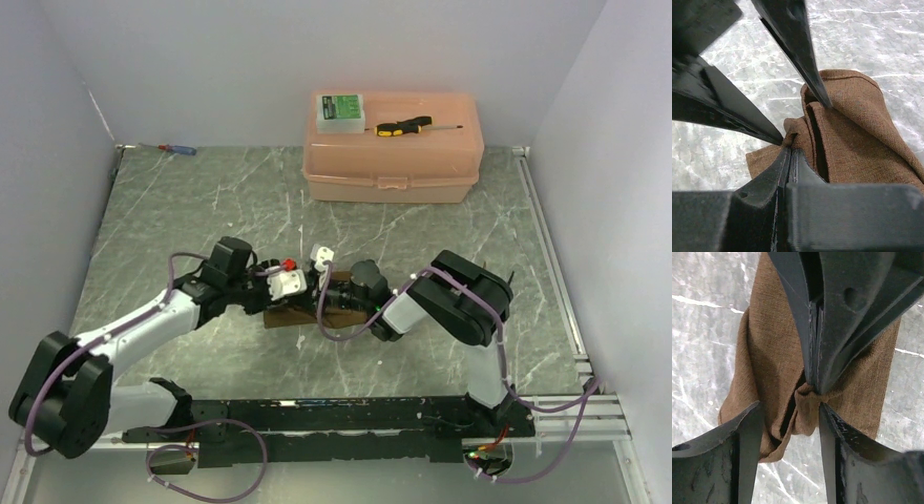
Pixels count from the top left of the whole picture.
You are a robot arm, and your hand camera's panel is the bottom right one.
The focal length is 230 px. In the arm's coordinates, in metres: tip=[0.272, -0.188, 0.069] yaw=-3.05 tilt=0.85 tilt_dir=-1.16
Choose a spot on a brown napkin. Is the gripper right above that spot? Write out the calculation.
Brown napkin: pixel (767, 341)
Spot straight below the gripper: (800, 401)
Offset right in the picture ≈ -0.039 m
Offset up in the picture ≈ 0.045 m
Picture right, in the arm's axes = (cos(yaw), sin(yaw)) = (cos(-3.05), sin(-3.05)) = (-0.996, -0.091)
Picture up, in the arm's axes = (-sin(yaw), cos(yaw)) = (0.091, -0.996)
Move = offset right × picture right + offset up × picture up = -0.039 × (-0.996, -0.091) + 0.045 × (0.091, -0.996) = (0.043, -0.041) m
Goal = tip + move = (0.272, -0.188) + (0.043, -0.041) = (0.315, -0.229) m
Length of the move = √(0.043² + (-0.041)²) = 0.059 m
Lined up (within 0.02 m)? 0.059 ≥ 0.02, so no
